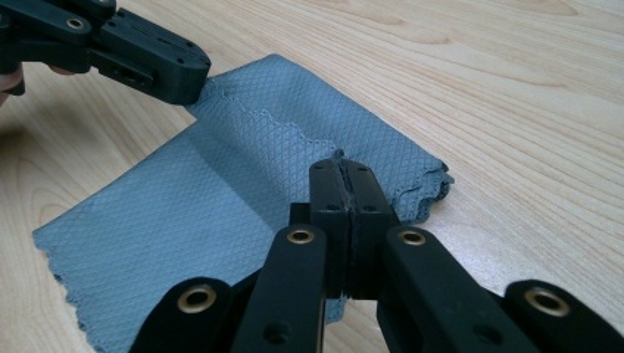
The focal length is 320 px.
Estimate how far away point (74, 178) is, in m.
0.173
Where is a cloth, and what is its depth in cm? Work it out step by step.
Pixel: (183, 222)
Edges: (51, 266), (380, 120)
Size in pixels = sqrt((380 - 51)^2 + (266 - 120)^2) = 360 px
Real size ≈ 16.0 cm
Depth = focal length * real size / size in pixels = 320 * 16.0 / 360 = 14.2 cm
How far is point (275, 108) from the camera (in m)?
0.152
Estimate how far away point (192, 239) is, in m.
0.132
